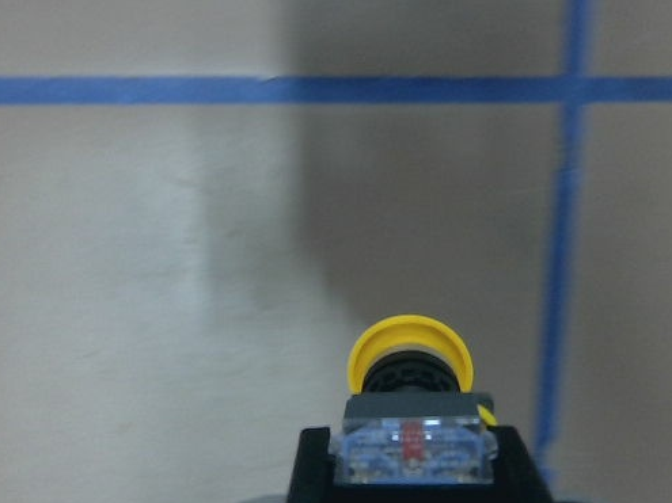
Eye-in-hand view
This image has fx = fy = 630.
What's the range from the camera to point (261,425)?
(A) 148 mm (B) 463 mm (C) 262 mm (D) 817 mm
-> C
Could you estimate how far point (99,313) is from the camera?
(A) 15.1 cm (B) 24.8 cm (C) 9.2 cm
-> B
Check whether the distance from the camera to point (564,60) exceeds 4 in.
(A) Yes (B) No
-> A
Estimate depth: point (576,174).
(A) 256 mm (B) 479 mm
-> A
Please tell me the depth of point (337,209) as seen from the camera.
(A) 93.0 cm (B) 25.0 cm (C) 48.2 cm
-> B
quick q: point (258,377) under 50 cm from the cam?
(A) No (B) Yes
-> B
